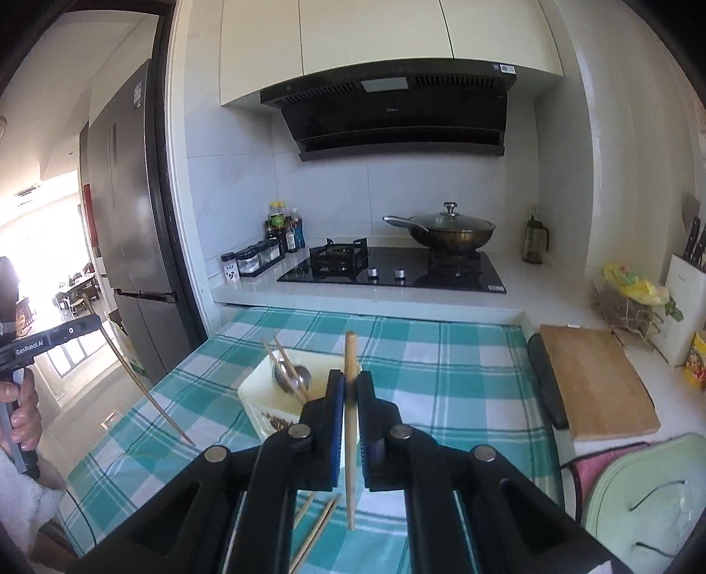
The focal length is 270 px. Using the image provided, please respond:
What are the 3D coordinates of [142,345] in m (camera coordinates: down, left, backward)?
(0.249, 1.276, -1.311)

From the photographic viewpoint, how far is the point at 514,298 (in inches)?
26.09

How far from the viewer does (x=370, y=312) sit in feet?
2.47

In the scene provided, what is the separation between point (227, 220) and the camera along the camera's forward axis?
0.97m

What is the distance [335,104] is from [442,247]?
68.3 centimetres

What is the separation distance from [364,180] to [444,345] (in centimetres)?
86.8

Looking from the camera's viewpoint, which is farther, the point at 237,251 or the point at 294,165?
the point at 294,165

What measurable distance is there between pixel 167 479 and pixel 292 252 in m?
1.09

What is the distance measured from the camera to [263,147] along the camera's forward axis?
3.621 ft

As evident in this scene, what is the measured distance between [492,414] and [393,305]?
1.305 feet

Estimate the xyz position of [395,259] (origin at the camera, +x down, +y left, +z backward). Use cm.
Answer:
(-17.2, -17.8, -101.2)

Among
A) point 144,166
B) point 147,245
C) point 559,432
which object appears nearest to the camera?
point 559,432

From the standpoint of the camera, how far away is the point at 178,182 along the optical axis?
2.292 ft

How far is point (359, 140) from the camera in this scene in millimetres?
968

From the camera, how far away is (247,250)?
1.01 meters

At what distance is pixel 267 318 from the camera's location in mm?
803

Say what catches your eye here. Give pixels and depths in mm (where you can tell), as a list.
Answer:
- pale chopstick (351, 424): 119 mm
- cream container (258, 398)
- spoon (304, 375): 433 mm
